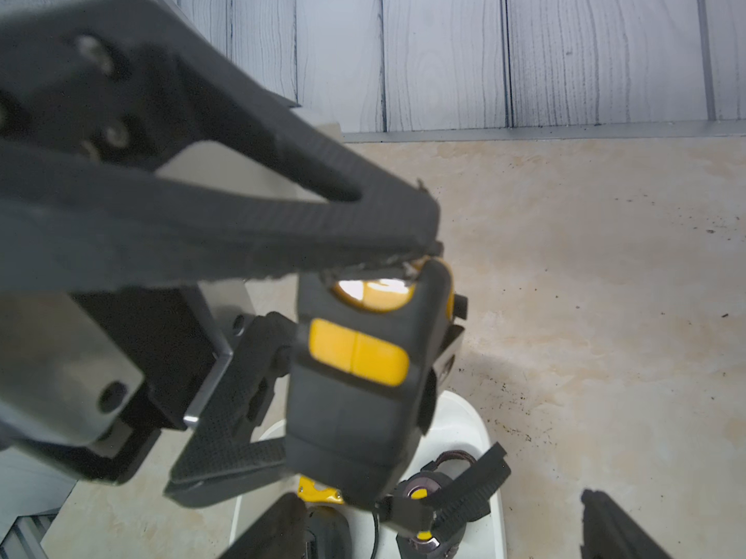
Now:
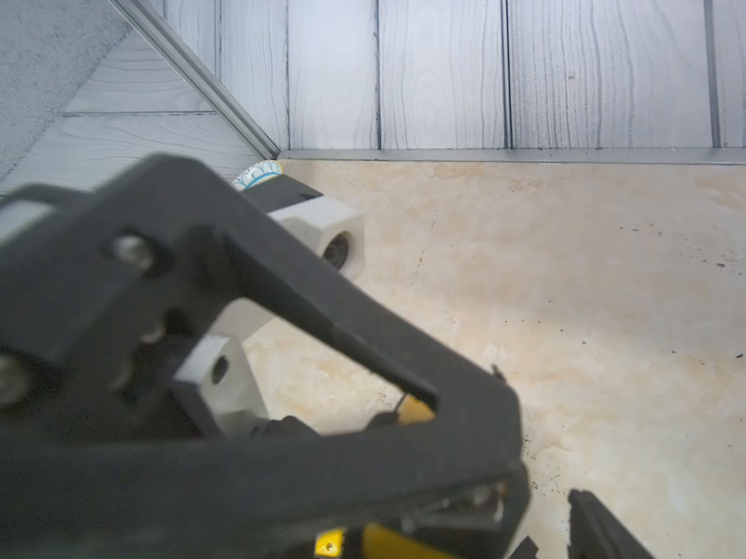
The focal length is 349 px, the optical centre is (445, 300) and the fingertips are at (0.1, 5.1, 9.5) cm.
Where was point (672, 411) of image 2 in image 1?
[659, 368]
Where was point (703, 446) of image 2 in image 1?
[687, 398]
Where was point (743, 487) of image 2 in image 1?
[723, 435]
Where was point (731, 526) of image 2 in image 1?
[711, 470]
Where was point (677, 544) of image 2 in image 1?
[660, 487]
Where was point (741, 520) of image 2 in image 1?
[720, 464]
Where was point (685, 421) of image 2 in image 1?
[671, 376]
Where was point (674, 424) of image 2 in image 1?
[660, 379]
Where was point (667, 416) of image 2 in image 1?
[654, 372]
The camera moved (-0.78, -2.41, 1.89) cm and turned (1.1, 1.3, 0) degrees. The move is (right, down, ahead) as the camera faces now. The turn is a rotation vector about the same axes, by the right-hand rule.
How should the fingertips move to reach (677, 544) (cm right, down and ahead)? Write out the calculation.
Match in image 1: (660, 487)
Lens distortion: small
With the camera's turn undone = (660, 487) rotated by (-1.1, -1.3, 0) degrees = (651, 493)
Parallax in y = 493 − 544 = -51 px
Pixels from centre = 493 − 300 = 193 px
Depth = (focal length × move down − pixels from centre × move ahead) / parallax = (349 × (-2.41) − 193 × 1.89) / (-51) = (-841.09 − 364.77) / (-51) = -1205.86 / (-51) = 23.6 cm
Right of the camera ≈ 15.8 cm
Down from the camera ≈ 15.3 cm
From the fingertips = (right, down, depth) − fingertips = (15.8, 15.3, 23.6) − (0.1, 5.1, 9.5) = (15.7, 10.2, 14.1) cm
Would the fingertips close on that exact spot? no
